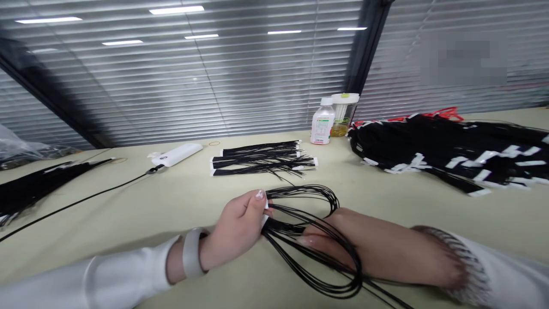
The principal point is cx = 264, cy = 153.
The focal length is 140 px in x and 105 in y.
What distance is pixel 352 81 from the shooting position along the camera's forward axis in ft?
1.670

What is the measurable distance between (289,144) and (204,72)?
17.01 inches

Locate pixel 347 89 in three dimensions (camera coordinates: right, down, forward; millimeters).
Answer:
(322, -331, 546)

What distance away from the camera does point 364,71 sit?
47.7 centimetres

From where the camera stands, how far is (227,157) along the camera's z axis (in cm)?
43.7

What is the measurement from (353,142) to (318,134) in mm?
117

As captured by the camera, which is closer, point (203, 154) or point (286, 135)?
point (203, 154)

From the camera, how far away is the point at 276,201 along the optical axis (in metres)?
0.268

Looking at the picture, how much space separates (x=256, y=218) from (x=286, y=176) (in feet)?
0.575

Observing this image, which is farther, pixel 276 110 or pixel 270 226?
pixel 276 110

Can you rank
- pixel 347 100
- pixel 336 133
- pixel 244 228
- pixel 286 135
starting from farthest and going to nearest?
pixel 286 135
pixel 336 133
pixel 347 100
pixel 244 228

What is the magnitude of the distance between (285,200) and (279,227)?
8.3cm

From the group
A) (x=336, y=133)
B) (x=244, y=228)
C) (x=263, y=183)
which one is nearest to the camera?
(x=244, y=228)

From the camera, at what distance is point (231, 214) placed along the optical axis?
174 mm

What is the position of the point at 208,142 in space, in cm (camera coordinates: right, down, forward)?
(-23.7, -5.7, 58.5)

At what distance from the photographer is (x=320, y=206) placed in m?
0.244

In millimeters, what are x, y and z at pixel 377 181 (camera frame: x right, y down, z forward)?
(233, 77, 290)

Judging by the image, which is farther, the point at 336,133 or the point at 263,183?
the point at 336,133

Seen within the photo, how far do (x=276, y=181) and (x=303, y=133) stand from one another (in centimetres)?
37.3

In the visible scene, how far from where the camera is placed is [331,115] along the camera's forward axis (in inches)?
15.96

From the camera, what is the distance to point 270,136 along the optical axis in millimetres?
607

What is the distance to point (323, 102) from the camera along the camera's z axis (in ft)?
1.307

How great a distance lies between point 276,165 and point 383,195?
225mm
